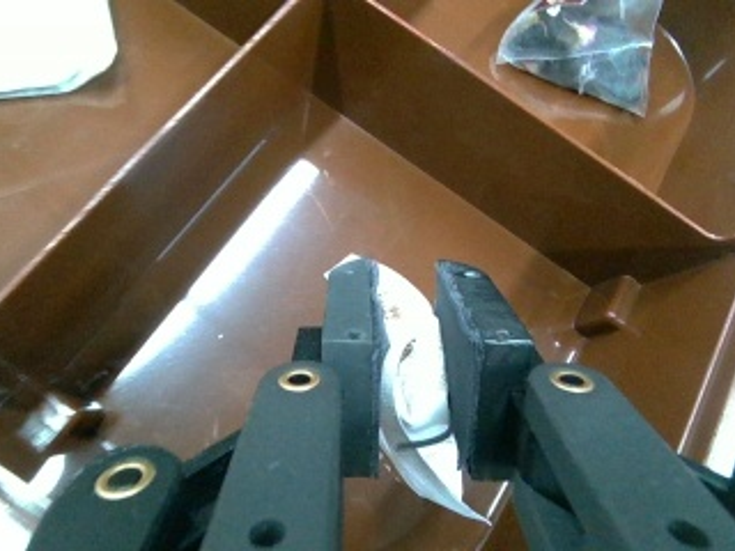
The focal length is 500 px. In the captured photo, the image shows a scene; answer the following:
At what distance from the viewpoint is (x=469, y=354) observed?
7.8 centimetres

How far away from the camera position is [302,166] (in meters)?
0.160

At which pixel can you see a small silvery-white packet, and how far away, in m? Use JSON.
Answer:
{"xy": [423, 467], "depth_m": 0.089}

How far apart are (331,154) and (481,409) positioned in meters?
0.109

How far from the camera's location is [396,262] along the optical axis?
15.7 centimetres

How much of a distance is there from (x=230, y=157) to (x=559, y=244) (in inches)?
4.08

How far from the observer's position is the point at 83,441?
0.128m

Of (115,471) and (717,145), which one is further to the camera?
(717,145)

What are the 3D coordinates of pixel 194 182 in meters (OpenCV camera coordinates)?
(-0.046, -0.025, 0.132)

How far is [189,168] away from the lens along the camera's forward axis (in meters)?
0.124

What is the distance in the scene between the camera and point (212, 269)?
0.146 m

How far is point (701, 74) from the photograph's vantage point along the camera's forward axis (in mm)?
194

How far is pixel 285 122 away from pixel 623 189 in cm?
10.1

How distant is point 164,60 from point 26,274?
0.098m

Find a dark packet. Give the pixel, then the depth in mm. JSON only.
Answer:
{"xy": [586, 44], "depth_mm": 172}

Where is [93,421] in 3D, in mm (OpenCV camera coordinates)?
(-70, 37, 126)

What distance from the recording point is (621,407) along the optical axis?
64mm

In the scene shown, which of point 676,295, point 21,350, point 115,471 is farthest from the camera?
point 676,295

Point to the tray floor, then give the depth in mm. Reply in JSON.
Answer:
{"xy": [253, 285], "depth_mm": 147}

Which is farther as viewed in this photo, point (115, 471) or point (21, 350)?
point (21, 350)
